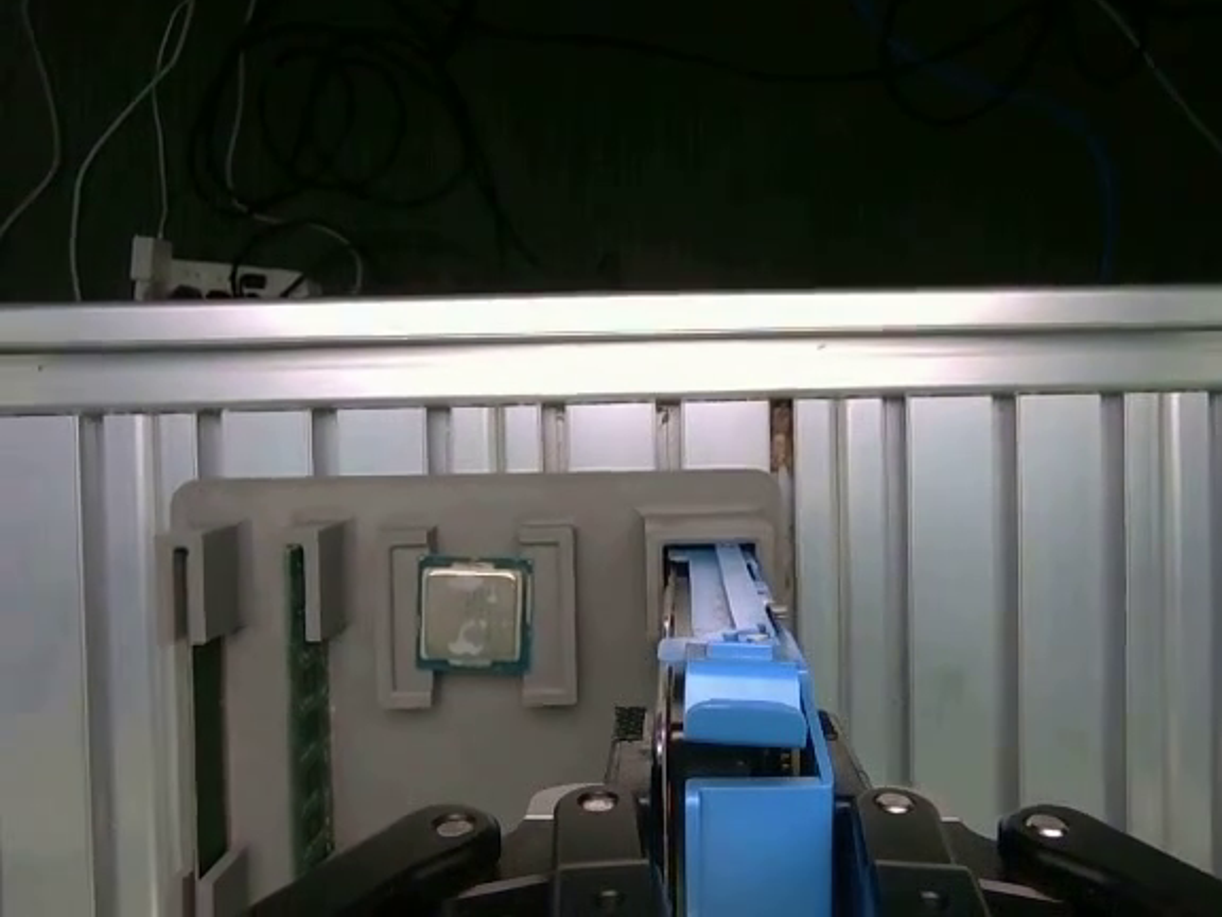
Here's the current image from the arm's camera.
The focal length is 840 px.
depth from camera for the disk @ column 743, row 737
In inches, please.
Around 5.0 inches.

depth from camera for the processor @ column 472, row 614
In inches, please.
Around 10.7 inches.

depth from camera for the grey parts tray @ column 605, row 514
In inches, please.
Around 11.2 inches.

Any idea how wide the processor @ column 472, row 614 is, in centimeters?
The processor @ column 472, row 614: about 3.6 centimeters.

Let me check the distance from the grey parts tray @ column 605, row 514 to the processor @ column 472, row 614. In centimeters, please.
My estimate is 5.4 centimeters.

